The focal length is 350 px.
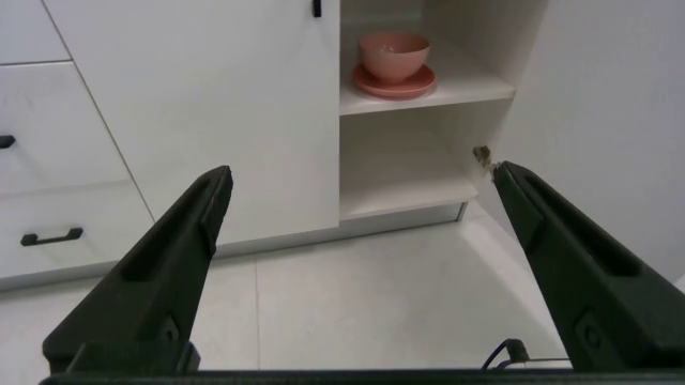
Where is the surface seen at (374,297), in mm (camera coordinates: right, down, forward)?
(77, 236, 817)

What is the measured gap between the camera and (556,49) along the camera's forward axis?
61.2 cm

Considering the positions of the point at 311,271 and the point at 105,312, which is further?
the point at 311,271

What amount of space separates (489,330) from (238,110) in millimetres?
689

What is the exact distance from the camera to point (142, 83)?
1.771 ft

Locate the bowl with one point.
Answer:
[394,54]

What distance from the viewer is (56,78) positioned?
0.511 meters

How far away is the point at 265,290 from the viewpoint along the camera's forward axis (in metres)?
0.823

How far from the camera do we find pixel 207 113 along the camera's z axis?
0.594 metres

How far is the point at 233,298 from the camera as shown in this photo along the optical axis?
31.68 inches

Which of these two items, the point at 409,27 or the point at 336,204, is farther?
the point at 409,27

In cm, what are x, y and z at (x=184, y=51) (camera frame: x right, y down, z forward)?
(-23.6, -21.9, 52.4)

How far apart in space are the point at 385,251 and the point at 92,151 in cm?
66.8

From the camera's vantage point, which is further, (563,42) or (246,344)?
(246,344)

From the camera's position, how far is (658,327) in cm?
6.6

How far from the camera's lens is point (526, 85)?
0.689 metres

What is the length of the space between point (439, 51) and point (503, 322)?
66.5 centimetres

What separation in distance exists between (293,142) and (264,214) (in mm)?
190
